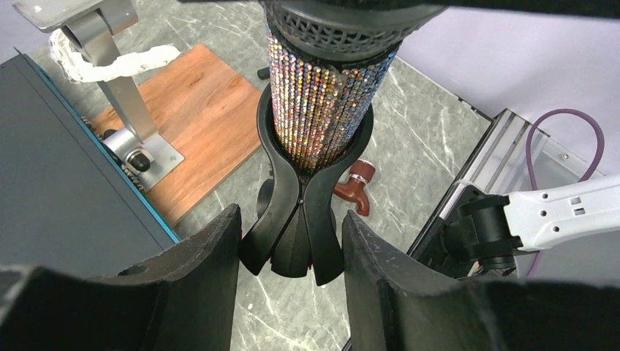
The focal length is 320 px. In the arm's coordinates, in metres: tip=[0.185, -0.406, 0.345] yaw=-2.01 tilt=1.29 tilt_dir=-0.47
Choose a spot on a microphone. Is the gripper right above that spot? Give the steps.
Microphone: pixel (317, 102)
Where the gripper would land: (296, 214)
Gap right in the picture ≈ -0.001 m
Gap up in the picture ≈ 0.013 m
Picture right, in the arm's axes = (cos(yaw), sin(yaw)) = (cos(-2.01), sin(-2.01)) = (-0.425, -0.905)
Picture up, in the arm's axes = (-sin(yaw), cos(yaw)) = (0.905, -0.425)
Move = gap right × picture right + gap up × picture up = -0.001 × (-0.425, -0.905) + 0.013 × (0.905, -0.425) = (0.012, -0.005) m
Goal = tip + move = (0.185, -0.406) + (0.012, -0.005) = (0.197, -0.411) m
Length of the move = √(0.012² + (-0.005)²) = 0.013 m
Lined up (within 0.02 m)? 0.013 < 0.02, so yes
